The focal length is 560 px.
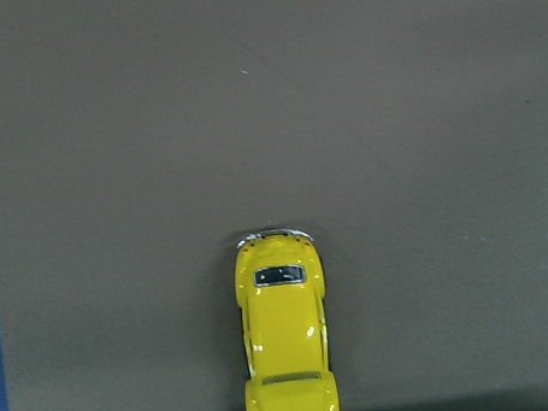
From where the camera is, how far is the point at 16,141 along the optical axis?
1.046ft

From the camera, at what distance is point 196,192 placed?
12.40 inches

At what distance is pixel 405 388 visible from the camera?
0.304 meters

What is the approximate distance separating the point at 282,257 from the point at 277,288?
0.017 m

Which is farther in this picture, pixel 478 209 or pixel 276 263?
pixel 478 209

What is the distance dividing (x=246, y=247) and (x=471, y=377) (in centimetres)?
14.4

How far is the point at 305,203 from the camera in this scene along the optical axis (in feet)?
1.028

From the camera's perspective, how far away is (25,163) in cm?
31.8

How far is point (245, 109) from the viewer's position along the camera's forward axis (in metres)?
0.318

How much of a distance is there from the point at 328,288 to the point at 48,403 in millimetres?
162

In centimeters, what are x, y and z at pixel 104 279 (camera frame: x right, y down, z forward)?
(-9.3, 4.0, 31.2)

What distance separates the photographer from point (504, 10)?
32.0 centimetres

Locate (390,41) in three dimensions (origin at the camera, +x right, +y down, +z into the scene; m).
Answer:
(0.068, -0.096, 0.320)

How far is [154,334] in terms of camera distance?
0.309 meters

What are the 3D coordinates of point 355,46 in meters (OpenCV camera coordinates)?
(0.048, -0.092, 0.320)

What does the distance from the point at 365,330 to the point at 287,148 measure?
0.364 ft

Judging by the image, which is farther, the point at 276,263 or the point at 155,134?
the point at 155,134

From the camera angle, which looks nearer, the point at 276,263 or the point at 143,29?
the point at 276,263

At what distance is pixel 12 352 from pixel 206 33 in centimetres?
20.6

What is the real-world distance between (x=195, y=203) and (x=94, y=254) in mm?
62

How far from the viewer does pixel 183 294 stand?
31.0 cm
